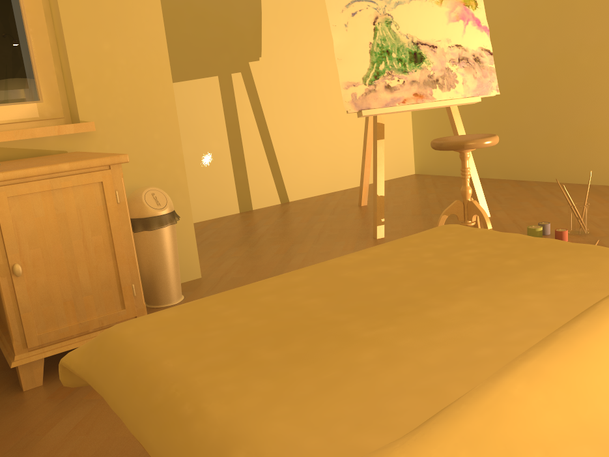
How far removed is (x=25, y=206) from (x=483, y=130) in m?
4.05

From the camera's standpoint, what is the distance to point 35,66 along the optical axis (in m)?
2.53

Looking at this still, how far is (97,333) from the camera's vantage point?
78.9 inches

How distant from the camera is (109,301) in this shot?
79.5 inches

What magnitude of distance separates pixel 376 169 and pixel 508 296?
2314 mm

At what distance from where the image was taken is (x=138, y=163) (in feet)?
8.89

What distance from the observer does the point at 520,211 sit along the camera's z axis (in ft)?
12.1

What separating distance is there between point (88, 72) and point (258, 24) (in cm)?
229

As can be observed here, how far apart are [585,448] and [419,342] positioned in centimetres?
35

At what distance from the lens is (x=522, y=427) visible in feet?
2.12

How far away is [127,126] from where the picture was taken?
266cm

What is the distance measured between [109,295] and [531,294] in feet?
4.72

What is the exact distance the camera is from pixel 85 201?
1931 mm

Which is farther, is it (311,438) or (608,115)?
(608,115)

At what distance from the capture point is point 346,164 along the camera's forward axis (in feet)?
17.2

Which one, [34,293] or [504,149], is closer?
[34,293]

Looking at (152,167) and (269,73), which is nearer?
(152,167)

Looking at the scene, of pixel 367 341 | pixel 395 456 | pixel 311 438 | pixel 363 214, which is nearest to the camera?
pixel 395 456

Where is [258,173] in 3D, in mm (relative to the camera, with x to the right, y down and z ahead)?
(-372, -447, 4714)

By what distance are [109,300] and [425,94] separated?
7.37 feet

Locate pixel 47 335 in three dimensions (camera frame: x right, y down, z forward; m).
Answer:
(-0.85, 0.35, 1.90)

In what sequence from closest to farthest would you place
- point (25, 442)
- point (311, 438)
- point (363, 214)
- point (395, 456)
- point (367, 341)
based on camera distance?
1. point (395, 456)
2. point (311, 438)
3. point (367, 341)
4. point (25, 442)
5. point (363, 214)

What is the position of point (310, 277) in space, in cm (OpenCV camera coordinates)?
(1, 12, 138)
